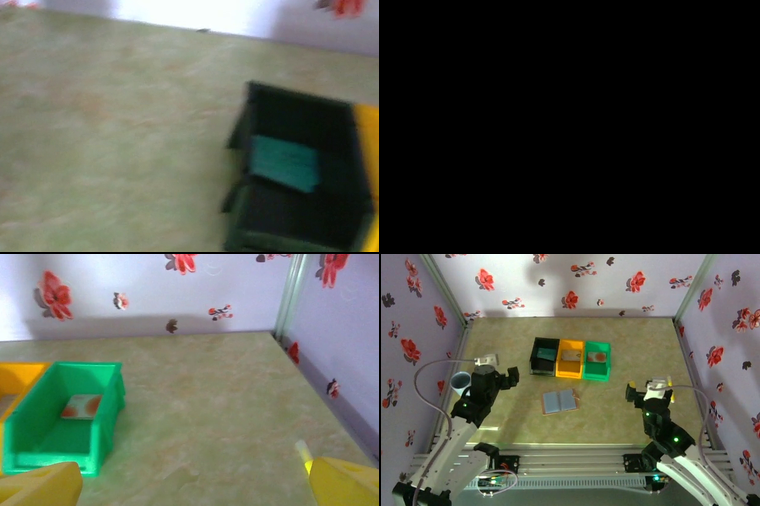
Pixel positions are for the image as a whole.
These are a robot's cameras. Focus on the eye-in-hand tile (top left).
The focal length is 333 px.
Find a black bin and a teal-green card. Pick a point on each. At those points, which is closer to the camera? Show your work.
Black bin: at (349, 180), depth ≈ 32.3 cm
Teal-green card: at (285, 162), depth ≈ 38.6 cm
Compare the depths: 32.3 < 38.6
Answer: black bin
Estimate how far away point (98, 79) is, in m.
0.458
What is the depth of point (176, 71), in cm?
48.4
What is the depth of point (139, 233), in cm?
33.5
